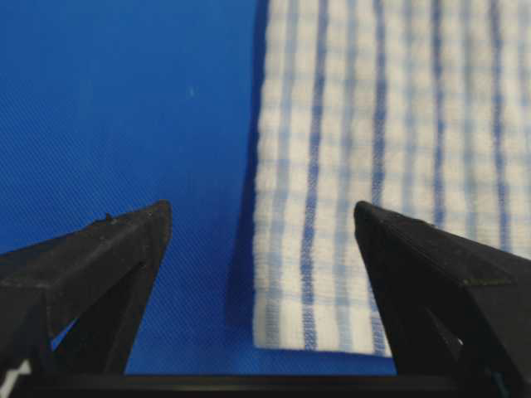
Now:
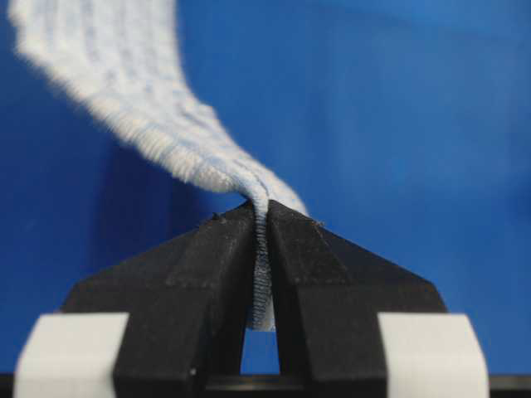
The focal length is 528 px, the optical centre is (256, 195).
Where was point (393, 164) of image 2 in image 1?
out of view
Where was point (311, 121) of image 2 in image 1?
out of view
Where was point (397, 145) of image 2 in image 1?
out of view
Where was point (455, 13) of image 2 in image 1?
out of view
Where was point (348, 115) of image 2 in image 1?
out of view
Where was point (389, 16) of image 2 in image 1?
out of view
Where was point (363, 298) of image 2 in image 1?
on the gripper
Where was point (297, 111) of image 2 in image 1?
out of view
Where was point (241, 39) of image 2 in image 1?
out of view
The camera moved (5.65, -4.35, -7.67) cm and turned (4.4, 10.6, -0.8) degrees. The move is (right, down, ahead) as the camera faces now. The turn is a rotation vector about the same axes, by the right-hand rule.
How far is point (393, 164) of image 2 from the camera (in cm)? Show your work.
Match in image 1: out of view, so can't triangulate
Depth by eye: about 35.8 cm
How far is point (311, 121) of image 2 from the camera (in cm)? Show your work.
Match in image 1: out of view, so can't triangulate
Depth by eye: about 35.1 cm
